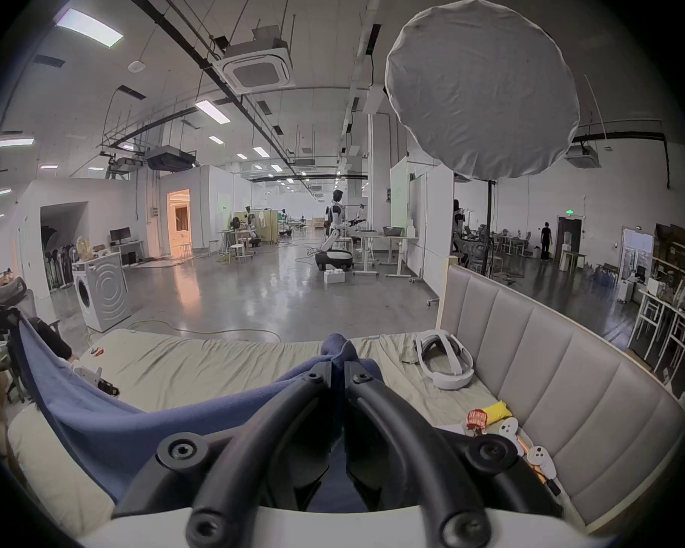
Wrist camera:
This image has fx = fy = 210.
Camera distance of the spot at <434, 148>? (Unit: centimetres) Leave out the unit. 81.1
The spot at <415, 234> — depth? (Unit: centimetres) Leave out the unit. 354.9
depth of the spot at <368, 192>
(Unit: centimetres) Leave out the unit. 551.1
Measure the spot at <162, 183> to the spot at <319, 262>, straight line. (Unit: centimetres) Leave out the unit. 638.7
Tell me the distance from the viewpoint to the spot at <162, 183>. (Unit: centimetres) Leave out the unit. 512.2
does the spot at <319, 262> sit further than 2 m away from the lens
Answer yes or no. Yes.
